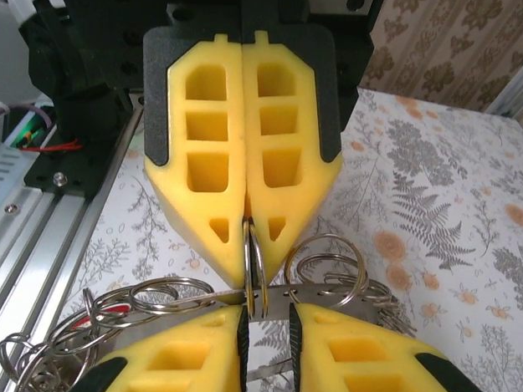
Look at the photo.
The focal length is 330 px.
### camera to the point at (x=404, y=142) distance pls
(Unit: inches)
20.8 in

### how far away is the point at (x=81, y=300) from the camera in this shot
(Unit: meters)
0.277 m

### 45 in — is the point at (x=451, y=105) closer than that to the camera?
yes

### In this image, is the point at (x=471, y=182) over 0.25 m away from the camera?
yes

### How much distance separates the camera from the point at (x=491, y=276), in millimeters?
379 mm

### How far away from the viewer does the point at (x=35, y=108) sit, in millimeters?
409 mm

